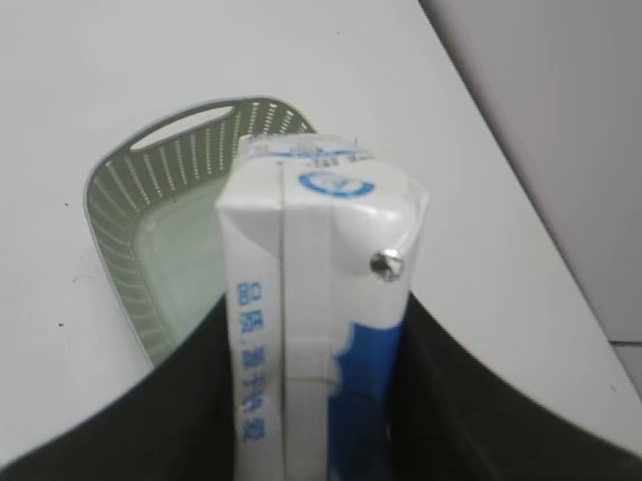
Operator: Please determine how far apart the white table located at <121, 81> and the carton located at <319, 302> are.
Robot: Somewhere around 34.6 cm.
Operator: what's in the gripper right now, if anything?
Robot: a white and blue carton
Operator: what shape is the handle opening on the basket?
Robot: a long, curved slot
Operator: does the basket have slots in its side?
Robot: Yes, there's a row of narrow slots along its side.
